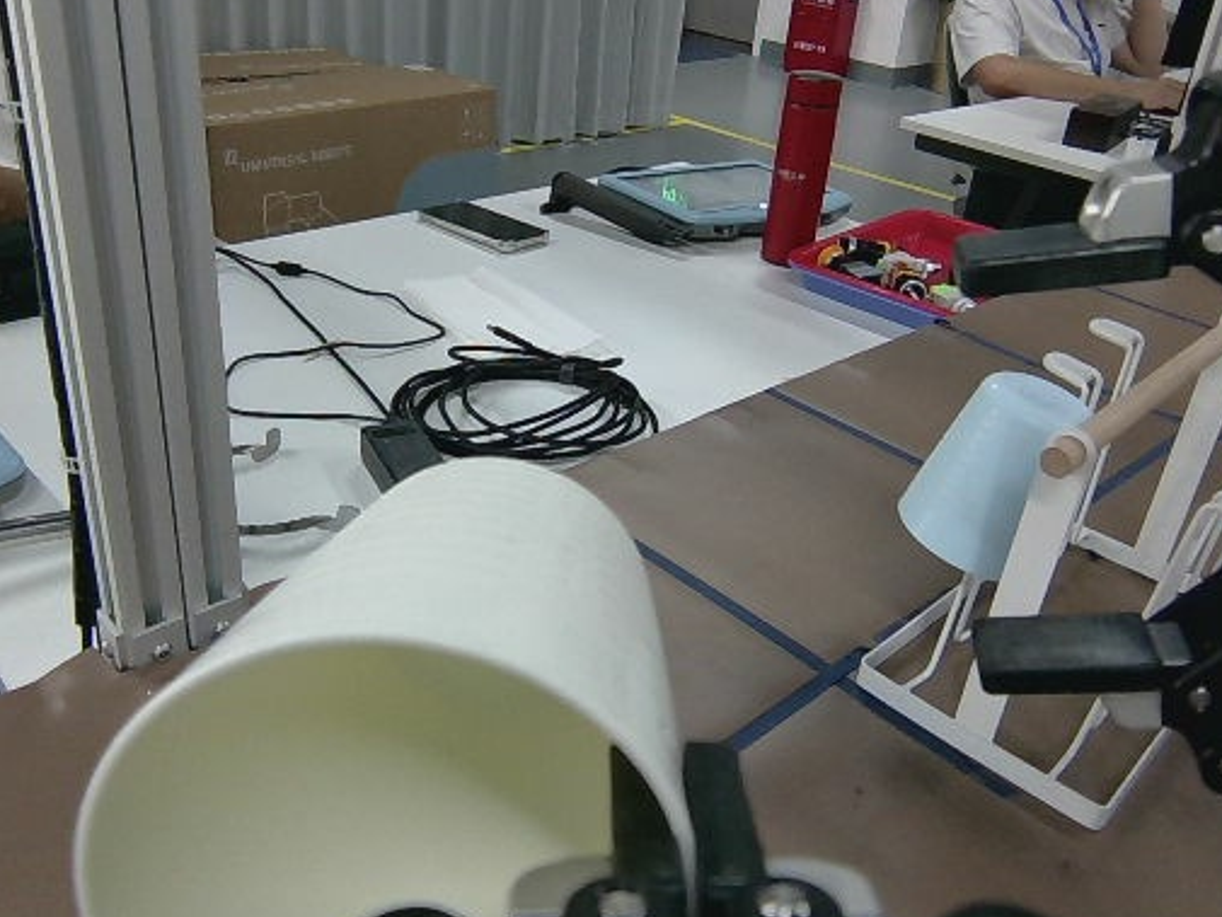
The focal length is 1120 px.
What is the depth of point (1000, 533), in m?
0.524
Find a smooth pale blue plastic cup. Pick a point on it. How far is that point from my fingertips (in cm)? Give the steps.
Where the fingertips would meet: pixel (690, 811), depth ≈ 16.0 cm
Smooth pale blue plastic cup: pixel (961, 506), depth ≈ 53.3 cm
Forward = object depth - fingertip depth = 53.3 - 16.0 = 37.3 cm
Right of the fingertips ≈ 15.7 cm
Down from the fingertips ≈ -1.1 cm
Straight-line distance = sqrt(forward^2 + right^2 + down^2) = sqrt(37.3^2 + 15.7^2 + (-1.1)^2) = 40.5 cm
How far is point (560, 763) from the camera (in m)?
0.193
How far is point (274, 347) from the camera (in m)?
1.058
